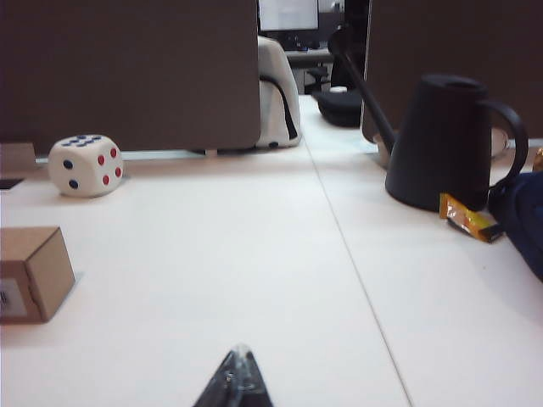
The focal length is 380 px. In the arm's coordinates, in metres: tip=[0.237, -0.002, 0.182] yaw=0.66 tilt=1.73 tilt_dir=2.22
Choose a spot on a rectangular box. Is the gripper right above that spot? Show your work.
Rectangular box: pixel (36, 275)
Going straight down, the gripper lands: below the picture
Gap right in the picture ≈ -0.206 m
Gap up in the picture ≈ 0.209 m
Picture right, in the arm's axes = (cos(yaw), sin(yaw)) = (cos(0.66), sin(0.66)) = (0.790, 0.613)
Picture up, in the arm's axes = (-sin(yaw), cos(yaw)) = (-0.613, 0.790)
Move = gap right × picture right + gap up × picture up = -0.206 × (0.790, 0.613) + 0.209 × (-0.613, 0.790) = (-0.291, 0.039) m
Target = tip + move = (0.237, -0.002) + (-0.291, 0.039) = (-0.054, 0.037) m
Length of the move = √((-0.291)² + 0.039²) = 0.294 m
Lined up (within 0.02 m)? 0.294 ≥ 0.02, so no
